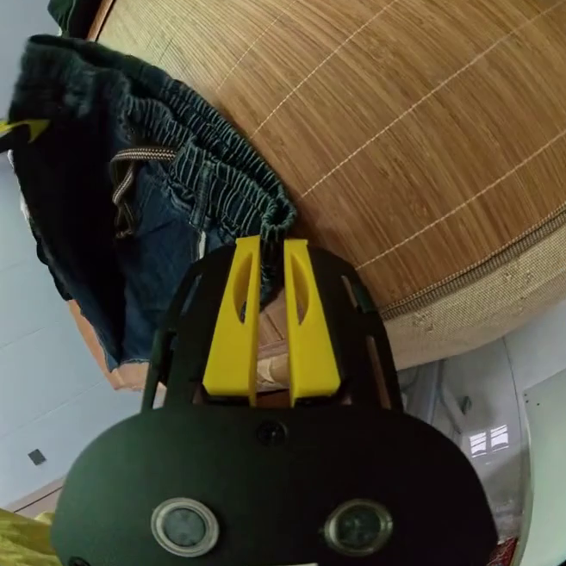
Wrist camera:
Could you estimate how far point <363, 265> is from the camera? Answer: About 0.143 meters.
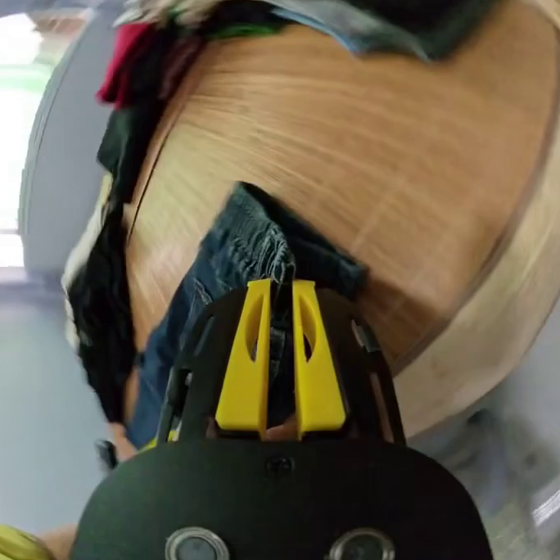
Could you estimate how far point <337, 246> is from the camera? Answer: About 0.238 meters.
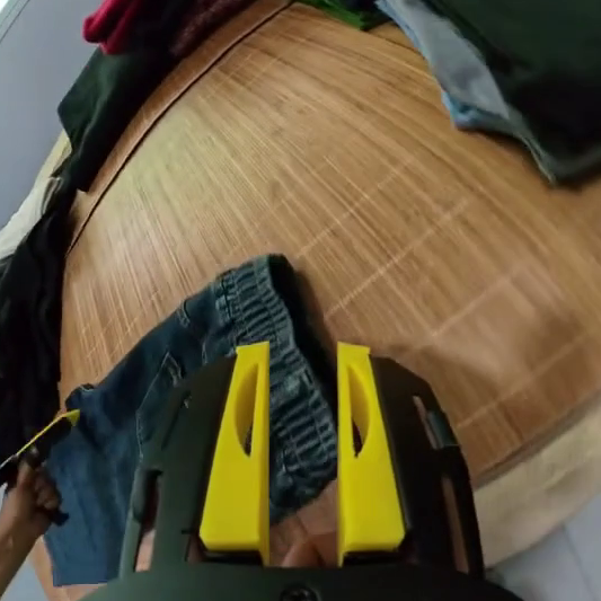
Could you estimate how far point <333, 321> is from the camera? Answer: About 0.228 meters.
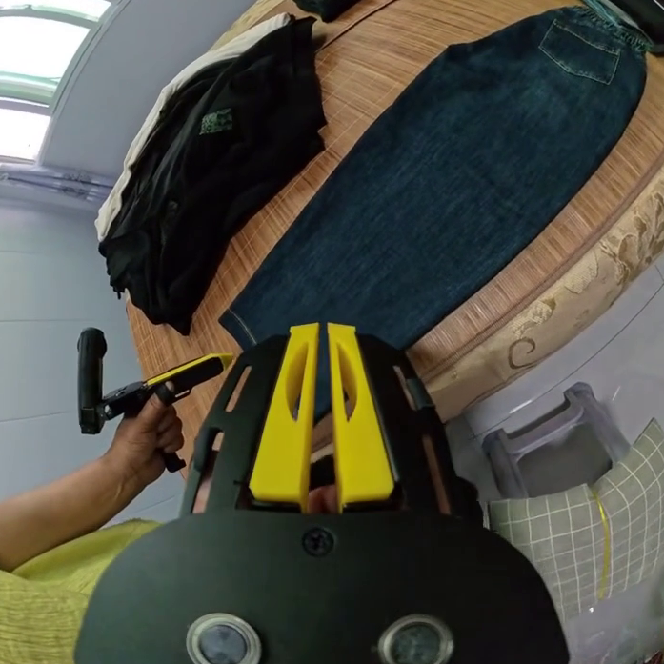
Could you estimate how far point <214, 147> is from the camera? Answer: About 0.340 meters.
